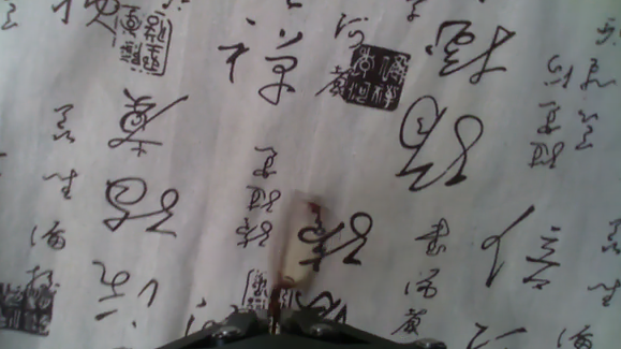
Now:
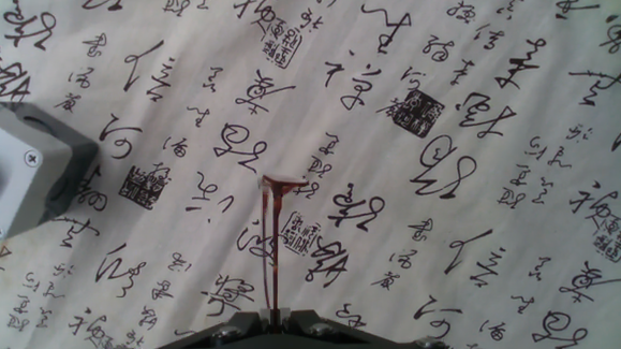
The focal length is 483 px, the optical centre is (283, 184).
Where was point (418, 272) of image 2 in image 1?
[450, 296]
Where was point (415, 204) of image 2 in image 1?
[415, 206]
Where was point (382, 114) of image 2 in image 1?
[325, 95]
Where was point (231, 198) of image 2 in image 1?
[153, 282]
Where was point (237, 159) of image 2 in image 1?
[143, 225]
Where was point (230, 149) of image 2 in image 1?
[127, 216]
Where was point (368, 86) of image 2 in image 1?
[292, 62]
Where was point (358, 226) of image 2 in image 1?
[346, 261]
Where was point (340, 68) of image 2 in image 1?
[243, 48]
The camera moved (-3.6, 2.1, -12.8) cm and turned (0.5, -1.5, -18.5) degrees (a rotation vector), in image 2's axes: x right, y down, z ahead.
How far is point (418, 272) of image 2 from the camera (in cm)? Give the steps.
In image 1: (450, 296)
Lens distortion: small
Corrected for the turn = (450, 296) rotated by (-0.5, 1.5, 18.5) degrees = (419, 351)
Parallax in y = 351 - 272 = 79 px
Pixels from centre = 351 - 184 = 167 px
Depth = (focal length * move down - pixels from centre * move ahead) / parallax = (483 * 2.1 - 167 * (-12.8)) / 79 = (1014.3 - (-2137.6)) / 79 = 3151.9 / 79 = 39.9 cm
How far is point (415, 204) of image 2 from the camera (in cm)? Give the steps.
In image 1: (415, 206)
Lens distortion: small
Corrected for the turn = (415, 206) rotated by (-0.5, 1.5, 18.5) degrees = (414, 253)
Parallax in y = 253 - 204 = 49 px
Pixels from centre = 253 - 184 = 69 px
Depth = (focal length * move down - pixels from centre * move ahead) / parallax = (483 * 2.1 - 69 * (-12.8)) / 49 = (1014.3 - (-883.2)) / 49 = 1897.5 / 49 = 38.7 cm
